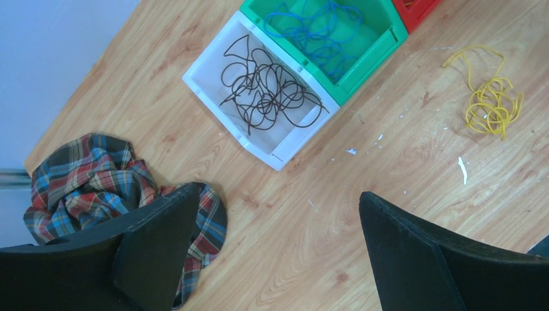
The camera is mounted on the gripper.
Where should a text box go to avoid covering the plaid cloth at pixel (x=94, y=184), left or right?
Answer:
Right
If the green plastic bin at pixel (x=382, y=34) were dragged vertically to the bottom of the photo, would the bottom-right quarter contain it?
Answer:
Yes
